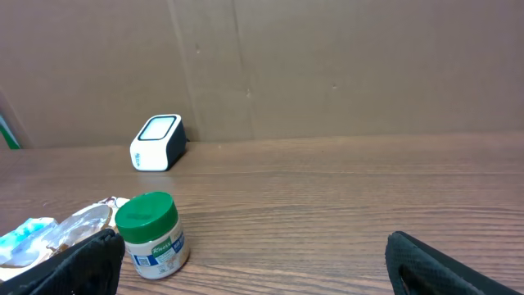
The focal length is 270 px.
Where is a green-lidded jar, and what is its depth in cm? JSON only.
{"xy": [146, 218], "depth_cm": 29.0}
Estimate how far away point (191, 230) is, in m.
0.388
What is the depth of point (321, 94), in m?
0.587
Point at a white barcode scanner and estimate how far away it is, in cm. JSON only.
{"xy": [157, 148], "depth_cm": 55.6}
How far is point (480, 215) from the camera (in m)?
0.340
